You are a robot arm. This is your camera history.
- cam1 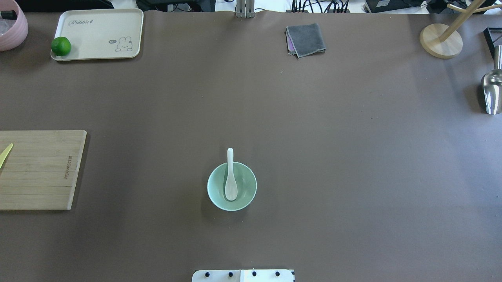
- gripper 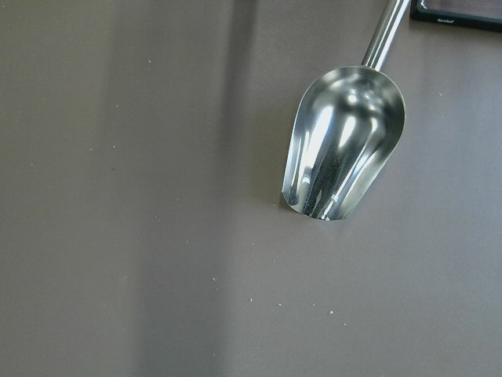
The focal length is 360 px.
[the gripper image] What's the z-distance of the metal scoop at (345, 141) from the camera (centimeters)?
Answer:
35.2 centimeters
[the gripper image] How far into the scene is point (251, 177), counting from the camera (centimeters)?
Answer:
37.2 centimeters
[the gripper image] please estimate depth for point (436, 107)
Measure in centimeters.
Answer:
37.0 centimeters
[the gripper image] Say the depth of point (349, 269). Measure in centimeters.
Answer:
36.6 centimeters
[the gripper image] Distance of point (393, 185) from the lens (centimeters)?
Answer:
36.8 centimeters
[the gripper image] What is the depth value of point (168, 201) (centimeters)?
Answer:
37.3 centimeters
